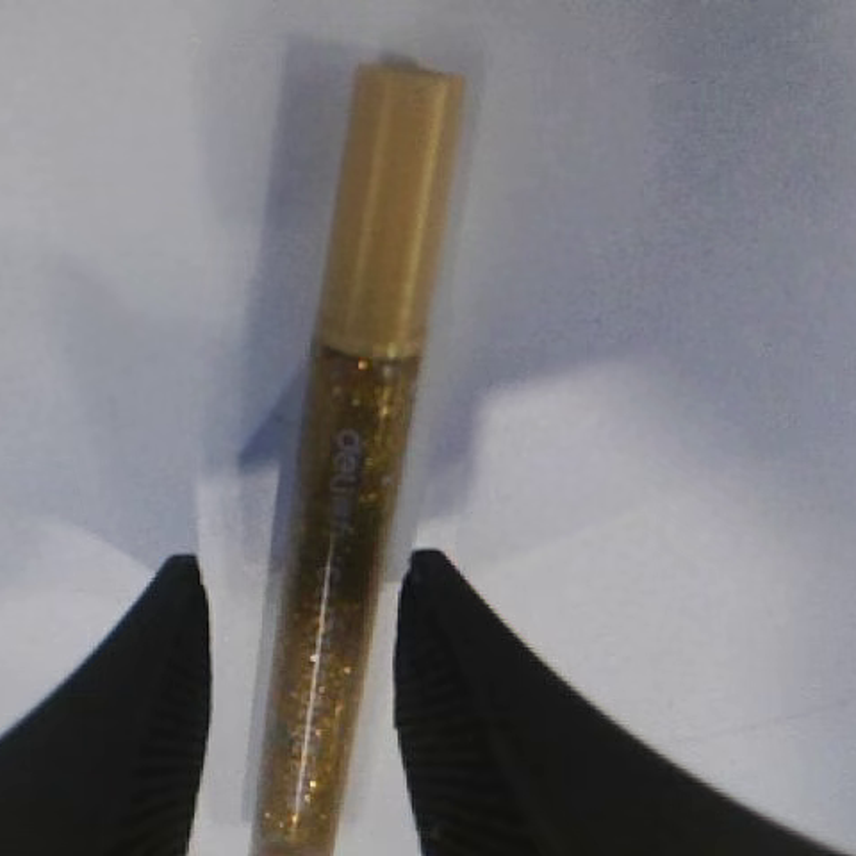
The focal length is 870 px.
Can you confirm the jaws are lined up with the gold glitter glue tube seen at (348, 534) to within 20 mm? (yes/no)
Yes.
